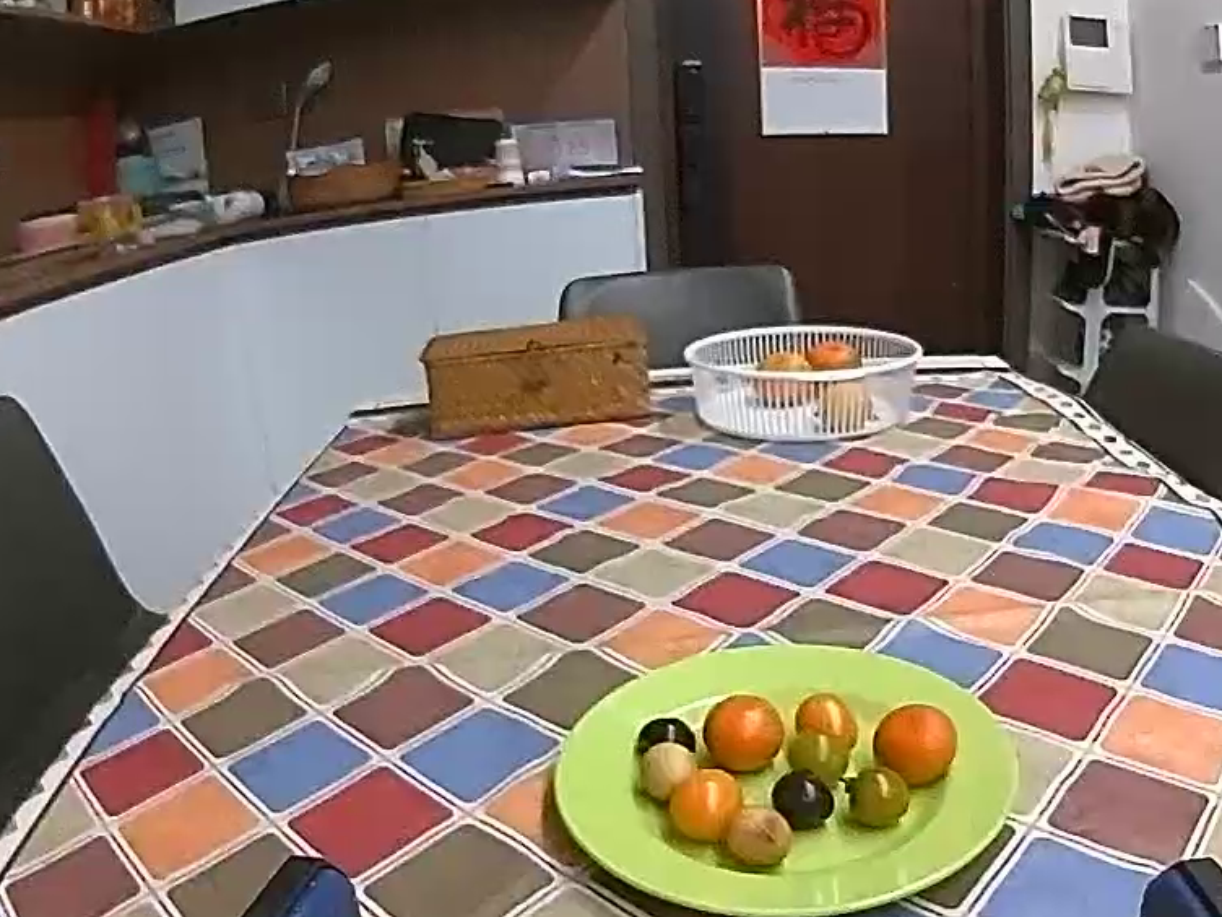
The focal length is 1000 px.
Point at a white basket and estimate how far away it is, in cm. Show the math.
Pixel: (738, 395)
Edges: (693, 382), (914, 382)
Apparent span = 914 - 693 = 221 px
Actual span ≈ 23.4 cm
Distance = focal length × actual span / apparent span = 1000 × 23.4 / 221 = 105.9 cm
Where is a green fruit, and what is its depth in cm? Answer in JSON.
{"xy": [883, 792], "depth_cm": 44.2}
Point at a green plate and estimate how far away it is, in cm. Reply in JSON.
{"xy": [837, 865], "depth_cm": 42.0}
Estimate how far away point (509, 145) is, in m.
2.08
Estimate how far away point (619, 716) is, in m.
0.52
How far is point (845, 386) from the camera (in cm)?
98.6
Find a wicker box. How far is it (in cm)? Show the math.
Pixel: (548, 374)
Edges: (427, 386), (645, 364)
Apparent span = √((645 - 427)² + (386 - 364)²) = 219 px
Actual span ≈ 24.9 cm
Distance = focal length × actual span / apparent span = 1000 × 24.9 / 219 = 113.7 cm
